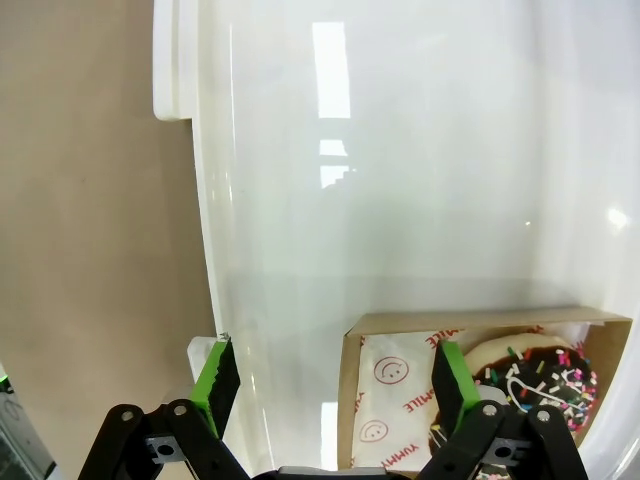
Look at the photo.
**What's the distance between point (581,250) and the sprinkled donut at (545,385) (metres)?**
0.071

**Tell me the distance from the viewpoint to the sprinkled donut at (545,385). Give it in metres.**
0.132

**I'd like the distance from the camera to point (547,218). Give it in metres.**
0.150

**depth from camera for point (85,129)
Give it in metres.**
0.156

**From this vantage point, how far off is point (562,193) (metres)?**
0.146

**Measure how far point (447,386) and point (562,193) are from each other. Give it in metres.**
0.107

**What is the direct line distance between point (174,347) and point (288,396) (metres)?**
0.071

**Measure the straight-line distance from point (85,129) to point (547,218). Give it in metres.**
0.238

